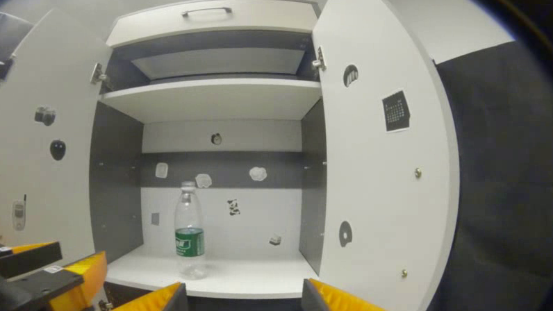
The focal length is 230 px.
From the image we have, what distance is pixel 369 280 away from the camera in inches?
8.29

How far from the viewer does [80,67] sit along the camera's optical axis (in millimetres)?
273

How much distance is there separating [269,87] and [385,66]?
0.28 m

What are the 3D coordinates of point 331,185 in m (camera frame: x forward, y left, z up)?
(0.382, -0.099, -0.056)

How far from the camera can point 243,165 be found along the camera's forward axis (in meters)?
0.66

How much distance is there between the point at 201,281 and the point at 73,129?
0.43 meters

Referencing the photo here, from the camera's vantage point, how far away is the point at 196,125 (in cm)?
66.1

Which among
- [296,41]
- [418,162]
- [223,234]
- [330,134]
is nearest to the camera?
[418,162]

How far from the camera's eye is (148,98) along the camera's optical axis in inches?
17.42

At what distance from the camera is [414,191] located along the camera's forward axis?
17.6cm

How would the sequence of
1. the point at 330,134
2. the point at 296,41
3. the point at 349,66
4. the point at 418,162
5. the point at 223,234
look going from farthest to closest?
the point at 223,234, the point at 296,41, the point at 330,134, the point at 349,66, the point at 418,162

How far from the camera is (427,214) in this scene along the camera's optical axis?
0.15 m

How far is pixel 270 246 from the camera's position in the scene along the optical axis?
62.0cm

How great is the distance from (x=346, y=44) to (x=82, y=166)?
0.53 meters

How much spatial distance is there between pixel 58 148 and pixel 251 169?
514 mm

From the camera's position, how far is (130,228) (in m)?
0.49

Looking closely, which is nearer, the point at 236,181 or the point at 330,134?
the point at 330,134

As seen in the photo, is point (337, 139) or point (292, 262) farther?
point (292, 262)

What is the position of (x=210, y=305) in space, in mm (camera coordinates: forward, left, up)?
(506, 187, -514)

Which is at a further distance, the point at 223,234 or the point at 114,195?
the point at 223,234

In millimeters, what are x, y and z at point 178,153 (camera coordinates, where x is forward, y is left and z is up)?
(637, 297, 16)

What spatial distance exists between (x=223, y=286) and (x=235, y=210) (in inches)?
11.75

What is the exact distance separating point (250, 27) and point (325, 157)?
0.37m
